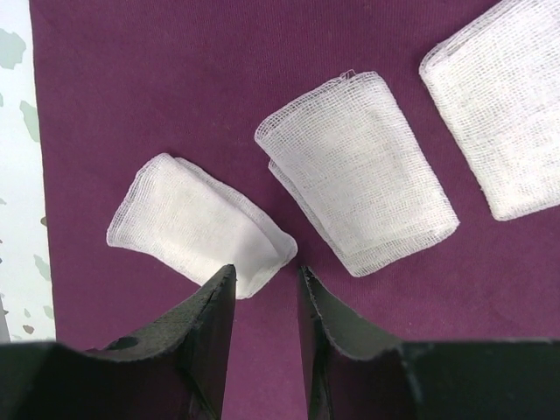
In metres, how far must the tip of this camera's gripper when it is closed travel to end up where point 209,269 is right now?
0.03

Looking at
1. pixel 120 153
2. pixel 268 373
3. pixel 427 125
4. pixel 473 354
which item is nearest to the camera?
pixel 473 354

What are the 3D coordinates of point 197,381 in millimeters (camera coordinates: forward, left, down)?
(74, 19, 37)

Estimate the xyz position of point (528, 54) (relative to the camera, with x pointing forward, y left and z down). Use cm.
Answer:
(9.6, -6.9, -4.5)

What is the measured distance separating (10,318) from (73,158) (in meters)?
0.17

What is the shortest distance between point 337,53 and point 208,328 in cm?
9.2

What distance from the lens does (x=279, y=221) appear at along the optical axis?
14.6 centimetres

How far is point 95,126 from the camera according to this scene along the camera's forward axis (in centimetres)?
14.6

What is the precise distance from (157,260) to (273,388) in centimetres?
10.4

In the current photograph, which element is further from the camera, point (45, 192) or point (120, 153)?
point (45, 192)

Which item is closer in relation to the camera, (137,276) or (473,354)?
(473,354)

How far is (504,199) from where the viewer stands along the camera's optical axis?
0.12m

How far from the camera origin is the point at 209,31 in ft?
0.38

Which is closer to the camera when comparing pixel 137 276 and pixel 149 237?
pixel 149 237

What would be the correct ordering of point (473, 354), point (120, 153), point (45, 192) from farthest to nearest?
point (45, 192)
point (120, 153)
point (473, 354)

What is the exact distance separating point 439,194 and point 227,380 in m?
0.17

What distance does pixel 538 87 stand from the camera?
9.9 cm

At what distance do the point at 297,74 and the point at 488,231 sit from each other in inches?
3.56

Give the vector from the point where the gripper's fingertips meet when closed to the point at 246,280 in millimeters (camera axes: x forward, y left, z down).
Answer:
(16, 11, 8)

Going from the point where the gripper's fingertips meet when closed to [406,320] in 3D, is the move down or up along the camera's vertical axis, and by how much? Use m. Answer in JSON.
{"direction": "down", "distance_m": 0.025}

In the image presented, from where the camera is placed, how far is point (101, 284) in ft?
0.65

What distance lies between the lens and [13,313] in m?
0.24

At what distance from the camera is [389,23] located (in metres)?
0.10

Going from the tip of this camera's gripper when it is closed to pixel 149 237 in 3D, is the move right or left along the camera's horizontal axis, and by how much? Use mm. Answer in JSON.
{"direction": "left", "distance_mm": 57}

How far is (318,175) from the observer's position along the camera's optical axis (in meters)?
0.13

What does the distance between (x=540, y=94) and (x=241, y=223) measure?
0.11 metres

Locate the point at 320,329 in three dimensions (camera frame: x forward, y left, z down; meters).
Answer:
(0.080, -0.008, 0.028)
